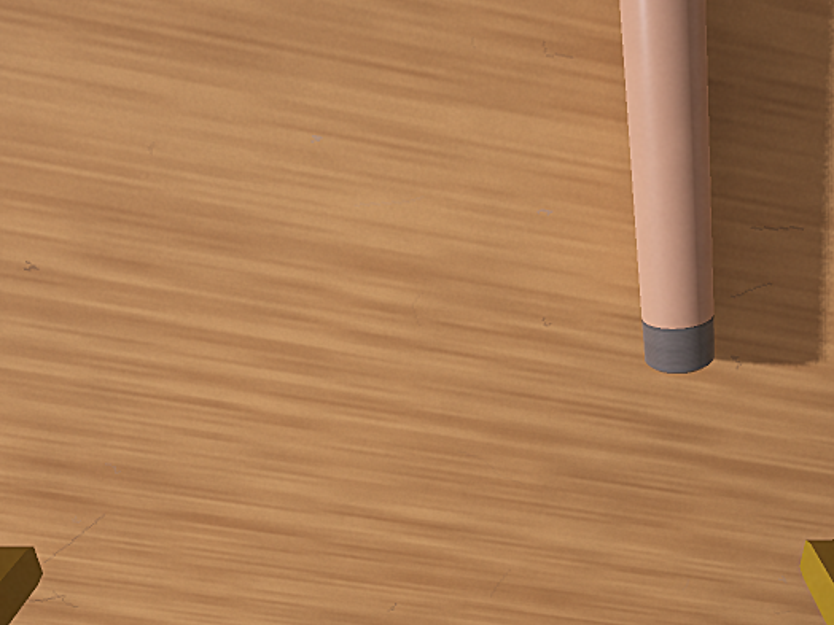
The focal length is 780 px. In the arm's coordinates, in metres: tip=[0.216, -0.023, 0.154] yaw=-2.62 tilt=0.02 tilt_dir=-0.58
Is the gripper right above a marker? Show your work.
Marker: pixel (670, 174)
Spot straight below the gripper: (458, 299)
Offset right in the picture ≈ 0.048 m
Offset up in the picture ≈ 0.036 m
Picture right, in the arm's axes = (cos(yaw), sin(yaw)) = (cos(-2.62), sin(-2.62)) = (-0.867, -0.498)
Picture up, in the arm's axes = (-sin(yaw), cos(yaw)) = (0.498, -0.867)
Move = offset right × picture right + offset up × picture up = 0.048 × (-0.867, -0.498) + 0.036 × (0.498, -0.867) = (-0.024, -0.055) m
New position = tip + move = (0.216, -0.023) + (-0.024, -0.055) = (0.192, -0.078) m
Distance to move = √((-0.024)² + (-0.055)²) = 0.060 m
Lined up (within 0.02 m)? 0.060 ≥ 0.02, so no
